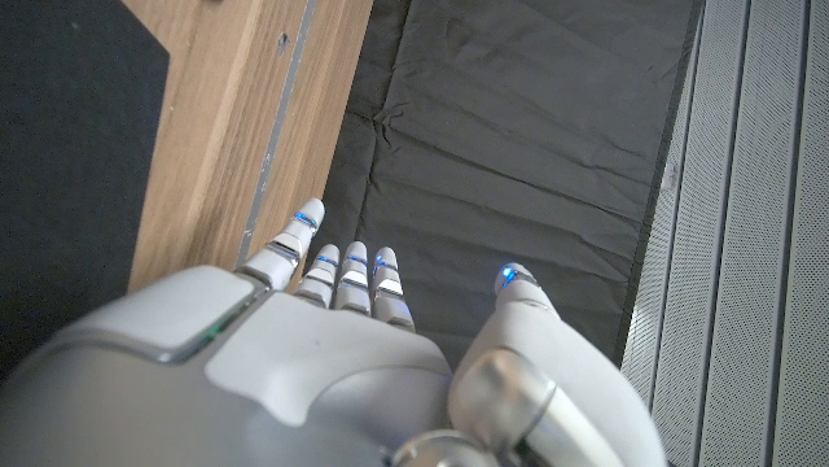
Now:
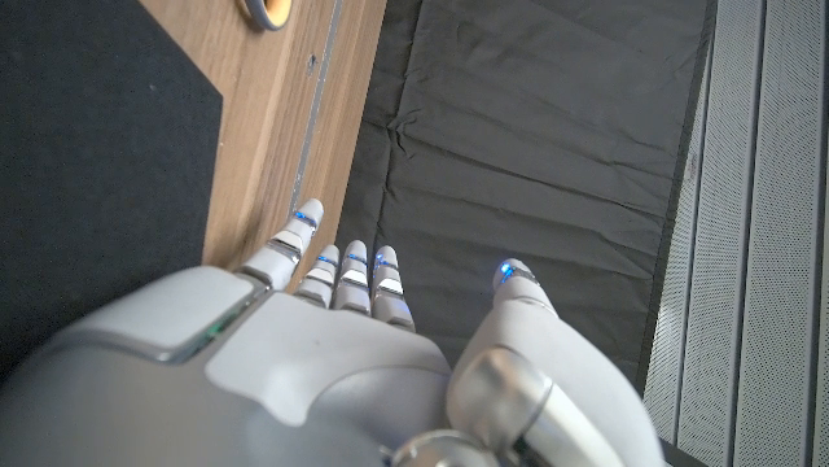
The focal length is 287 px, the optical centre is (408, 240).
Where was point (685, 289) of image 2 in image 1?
[662, 295]
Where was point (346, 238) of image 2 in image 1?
[327, 228]
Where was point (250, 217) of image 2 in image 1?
[208, 189]
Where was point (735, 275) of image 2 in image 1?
[708, 280]
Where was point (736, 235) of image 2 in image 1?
[711, 244]
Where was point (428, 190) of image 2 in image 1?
[412, 184]
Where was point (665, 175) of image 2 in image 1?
[643, 182]
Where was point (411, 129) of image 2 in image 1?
[397, 122]
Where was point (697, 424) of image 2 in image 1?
[668, 421]
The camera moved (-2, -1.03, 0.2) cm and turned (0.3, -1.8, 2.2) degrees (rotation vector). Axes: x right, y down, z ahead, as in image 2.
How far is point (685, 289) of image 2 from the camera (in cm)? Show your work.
Same point in image 1: (662, 295)
Lens distortion: small
With the camera's turn undone = (662, 295) rotated by (-0.3, 1.8, -2.2) degrees = (681, 288)
Disparity in x = 681 - 685 = -4 px, too small to triangulate
Depth by eye ~ 136.3 cm
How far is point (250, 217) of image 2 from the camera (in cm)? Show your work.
Same point in image 1: (208, 189)
Lens distortion: small
With the camera's turn undone = (208, 189) rotated by (-0.3, 1.8, -2.2) degrees = (220, 199)
Disparity in x = 220 - 250 = -30 px
Pixels from centre = 220 - 408 = -188 px
Depth = (focal length * move right - pixels from centre * move ahead) / disparity = (287 * (-2) - (-188) * 0.2) / (-30) = (-574 - (-37.6)) / (-30) = -536.4 / (-30) = 17.9 cm
